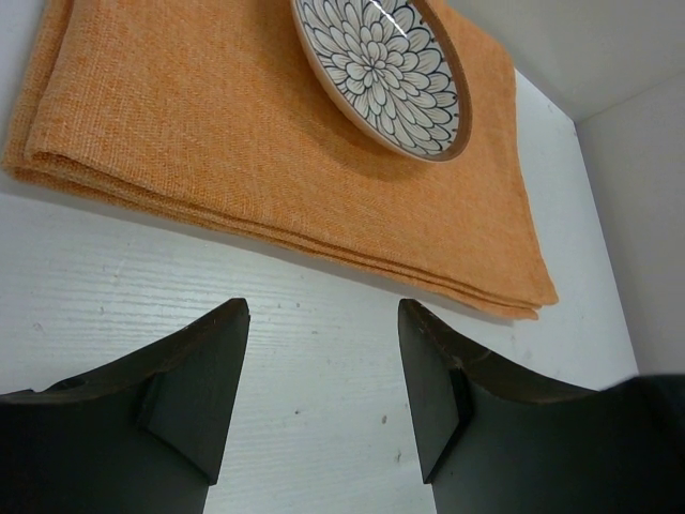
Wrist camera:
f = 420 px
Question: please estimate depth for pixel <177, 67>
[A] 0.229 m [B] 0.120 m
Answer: A

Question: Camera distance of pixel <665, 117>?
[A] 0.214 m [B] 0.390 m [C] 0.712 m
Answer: C

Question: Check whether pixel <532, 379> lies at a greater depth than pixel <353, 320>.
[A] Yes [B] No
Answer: B

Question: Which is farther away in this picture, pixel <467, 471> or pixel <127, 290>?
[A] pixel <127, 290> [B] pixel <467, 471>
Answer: A

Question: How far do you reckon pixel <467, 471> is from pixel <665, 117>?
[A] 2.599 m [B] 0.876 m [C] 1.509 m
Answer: B

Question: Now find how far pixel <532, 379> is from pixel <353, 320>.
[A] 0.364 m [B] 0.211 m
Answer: B

